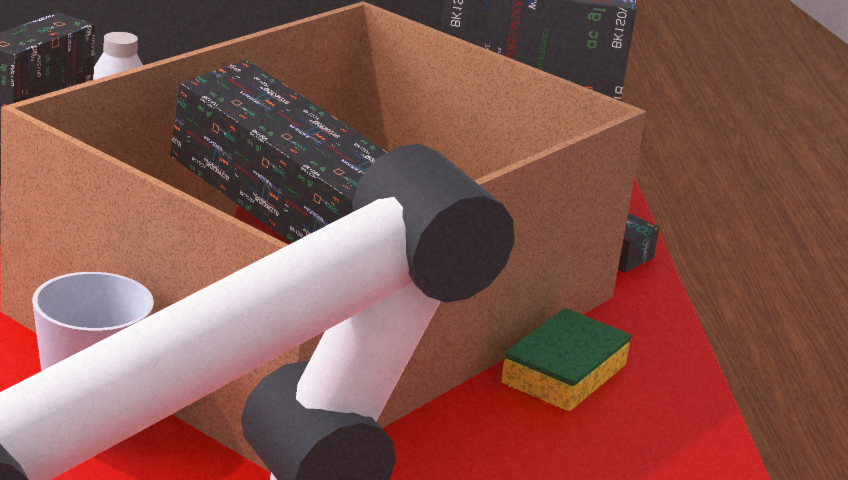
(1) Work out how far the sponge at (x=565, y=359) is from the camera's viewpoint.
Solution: roughly 132 centimetres
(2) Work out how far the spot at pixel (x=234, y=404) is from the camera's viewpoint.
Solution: roughly 120 centimetres
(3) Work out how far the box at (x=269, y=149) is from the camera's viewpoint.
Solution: roughly 128 centimetres
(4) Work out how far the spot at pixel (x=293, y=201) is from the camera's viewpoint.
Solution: roughly 129 centimetres
